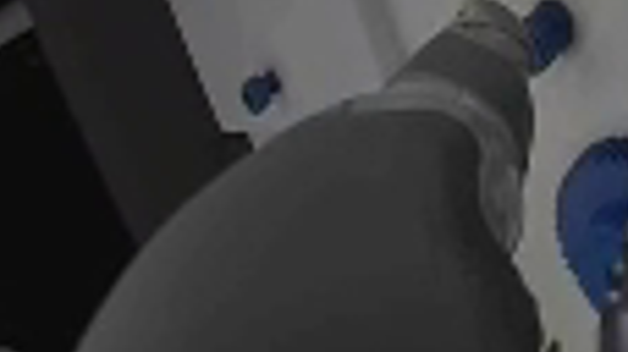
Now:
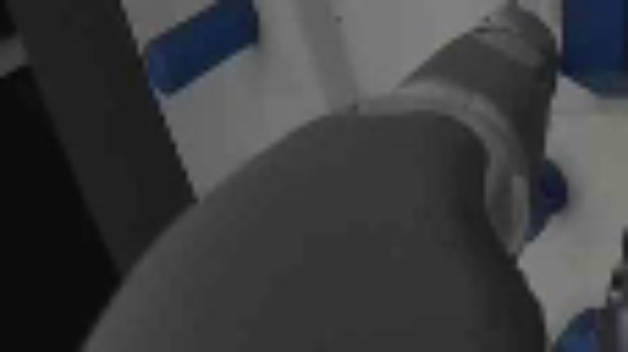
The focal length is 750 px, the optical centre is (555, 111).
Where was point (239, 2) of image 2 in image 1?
out of view
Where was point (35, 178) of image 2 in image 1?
[34, 143]
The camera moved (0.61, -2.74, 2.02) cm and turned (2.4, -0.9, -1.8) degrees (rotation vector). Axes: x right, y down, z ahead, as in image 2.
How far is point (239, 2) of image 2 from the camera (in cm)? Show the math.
Same point in image 1: out of view, so can't triangulate
Depth by eye ≈ 23.1 cm
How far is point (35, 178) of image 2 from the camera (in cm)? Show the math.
Same point in image 1: (34, 143)
Lens distortion: too large to triangulate
Depth by eye ≈ 105.7 cm
